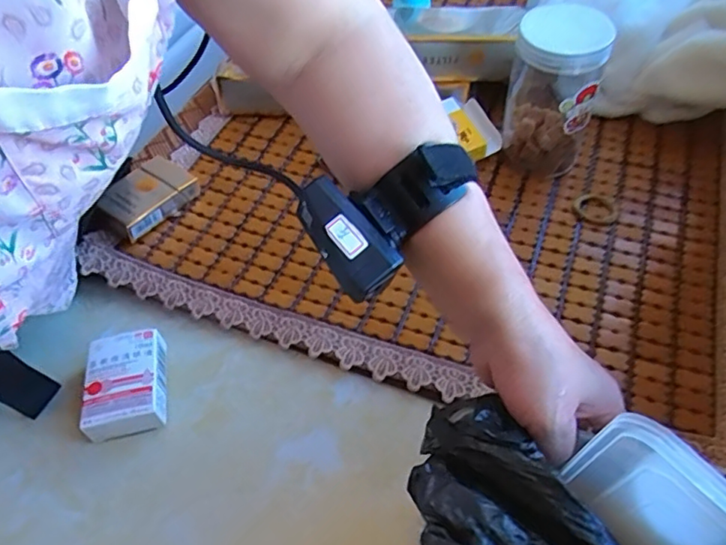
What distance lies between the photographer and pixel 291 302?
0.500 meters

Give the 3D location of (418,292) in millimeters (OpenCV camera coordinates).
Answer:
(49, 18, 503)

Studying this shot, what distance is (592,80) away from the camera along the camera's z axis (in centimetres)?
50.7

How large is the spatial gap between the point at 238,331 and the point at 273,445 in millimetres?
110

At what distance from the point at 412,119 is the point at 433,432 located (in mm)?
177

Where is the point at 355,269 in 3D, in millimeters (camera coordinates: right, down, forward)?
(-4, -2, 302)

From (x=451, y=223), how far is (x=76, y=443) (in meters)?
0.348

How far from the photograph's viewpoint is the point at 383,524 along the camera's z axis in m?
0.388

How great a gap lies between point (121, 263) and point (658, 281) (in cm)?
49.4

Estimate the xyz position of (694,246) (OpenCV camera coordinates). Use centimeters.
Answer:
(30.8, -2.4, 51.7)

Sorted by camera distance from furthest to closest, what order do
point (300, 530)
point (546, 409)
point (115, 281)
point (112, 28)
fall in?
point (115, 281) > point (300, 530) > point (546, 409) > point (112, 28)

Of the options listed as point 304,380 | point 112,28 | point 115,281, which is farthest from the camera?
point 115,281

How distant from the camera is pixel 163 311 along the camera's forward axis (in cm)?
51.4

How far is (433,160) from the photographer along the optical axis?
293 mm

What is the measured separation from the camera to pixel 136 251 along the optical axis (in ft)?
1.763

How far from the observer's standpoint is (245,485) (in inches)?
16.54

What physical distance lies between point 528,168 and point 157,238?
39.8cm

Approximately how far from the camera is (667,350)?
1.520ft

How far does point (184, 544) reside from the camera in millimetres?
398

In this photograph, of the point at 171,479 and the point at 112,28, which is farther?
the point at 171,479

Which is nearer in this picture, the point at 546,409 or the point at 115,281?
the point at 546,409

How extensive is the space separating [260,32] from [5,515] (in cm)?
38.8

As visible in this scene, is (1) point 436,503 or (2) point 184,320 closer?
(1) point 436,503
